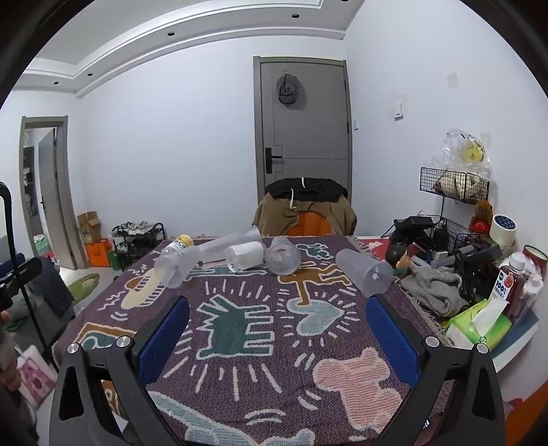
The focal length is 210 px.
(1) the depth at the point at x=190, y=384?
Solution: The photo places the point at x=190, y=384 at a depth of 23.2 cm.
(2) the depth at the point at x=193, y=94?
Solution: The photo places the point at x=193, y=94 at a depth of 156.6 cm.
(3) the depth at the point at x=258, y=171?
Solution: The photo places the point at x=258, y=171 at a depth of 184.3 cm.
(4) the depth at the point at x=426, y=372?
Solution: The photo places the point at x=426, y=372 at a depth of 4.7 cm.
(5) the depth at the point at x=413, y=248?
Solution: The photo places the point at x=413, y=248 at a depth of 62.8 cm.
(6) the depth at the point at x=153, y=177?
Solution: The photo places the point at x=153, y=177 at a depth of 183.1 cm.
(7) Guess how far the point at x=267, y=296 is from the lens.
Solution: From where the picture was taken, the point at x=267, y=296 is about 44.8 cm away.
